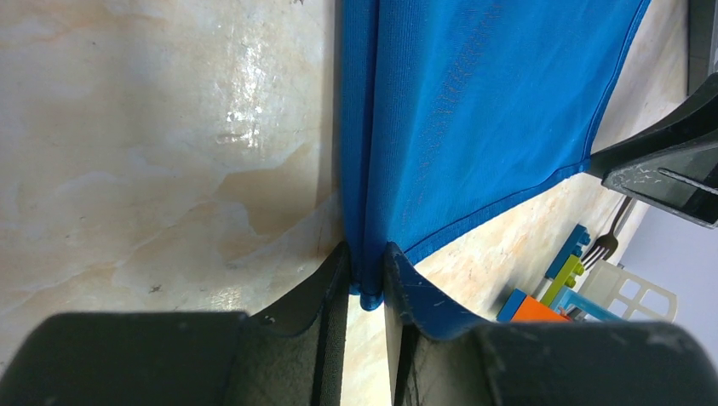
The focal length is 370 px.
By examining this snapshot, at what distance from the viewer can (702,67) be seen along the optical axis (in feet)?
1.273

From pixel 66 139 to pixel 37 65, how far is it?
0.015 m

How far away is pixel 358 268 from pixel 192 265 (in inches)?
2.41

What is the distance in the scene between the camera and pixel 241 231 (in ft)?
0.382

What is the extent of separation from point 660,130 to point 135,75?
13.10 inches

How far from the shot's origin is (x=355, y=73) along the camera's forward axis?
0.114 metres

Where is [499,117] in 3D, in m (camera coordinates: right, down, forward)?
(0.070, -0.043, 0.182)

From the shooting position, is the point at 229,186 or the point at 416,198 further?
the point at 416,198

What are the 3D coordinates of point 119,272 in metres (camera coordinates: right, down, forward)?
(-0.063, 0.018, 0.097)

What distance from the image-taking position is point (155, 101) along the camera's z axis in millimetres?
86

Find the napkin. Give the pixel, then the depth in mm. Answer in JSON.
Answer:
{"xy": [475, 110], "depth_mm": 167}

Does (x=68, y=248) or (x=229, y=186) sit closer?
(x=68, y=248)

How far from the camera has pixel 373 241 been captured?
14.1 cm

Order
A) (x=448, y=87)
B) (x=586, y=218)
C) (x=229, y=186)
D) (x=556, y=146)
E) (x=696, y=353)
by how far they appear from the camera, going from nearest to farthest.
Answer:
(x=696, y=353)
(x=229, y=186)
(x=448, y=87)
(x=556, y=146)
(x=586, y=218)

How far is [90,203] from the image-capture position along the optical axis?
8.6 centimetres

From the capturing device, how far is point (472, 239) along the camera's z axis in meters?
0.228

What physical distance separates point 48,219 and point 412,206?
12.4cm

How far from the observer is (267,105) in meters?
0.104
